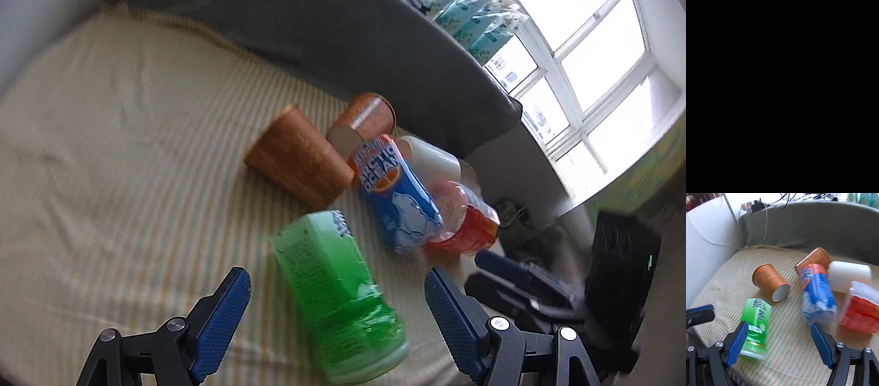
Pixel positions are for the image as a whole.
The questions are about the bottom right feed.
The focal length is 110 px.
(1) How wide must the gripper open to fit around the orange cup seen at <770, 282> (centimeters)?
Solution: 6 centimeters
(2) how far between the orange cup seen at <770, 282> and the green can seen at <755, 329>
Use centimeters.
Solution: 11 centimeters
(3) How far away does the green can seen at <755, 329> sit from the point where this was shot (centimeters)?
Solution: 17 centimeters
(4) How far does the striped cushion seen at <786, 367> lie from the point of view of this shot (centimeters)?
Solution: 16 centimeters
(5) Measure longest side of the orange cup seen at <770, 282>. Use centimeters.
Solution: 10 centimeters
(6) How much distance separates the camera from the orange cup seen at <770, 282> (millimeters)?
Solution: 231 millimeters
